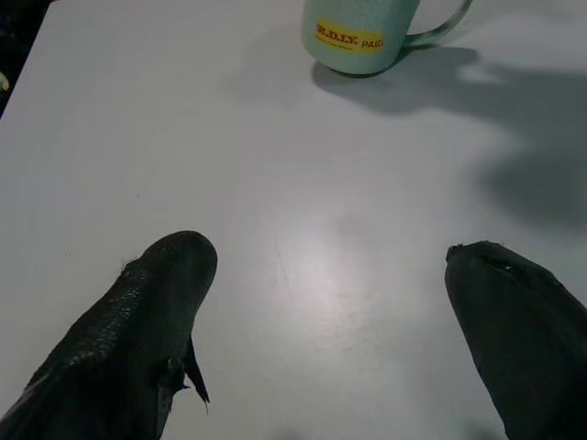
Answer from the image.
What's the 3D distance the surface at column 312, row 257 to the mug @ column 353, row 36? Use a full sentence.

The distance of the surface at column 312, row 257 from the mug @ column 353, row 36 is about 0.142 metres.

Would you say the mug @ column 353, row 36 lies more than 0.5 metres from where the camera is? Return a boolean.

False

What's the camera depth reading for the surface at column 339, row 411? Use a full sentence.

Measured from the camera, the surface at column 339, row 411 is 0.163 metres away.

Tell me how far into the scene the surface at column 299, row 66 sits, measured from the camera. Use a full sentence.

The depth of the surface at column 299, row 66 is 0.287 metres.

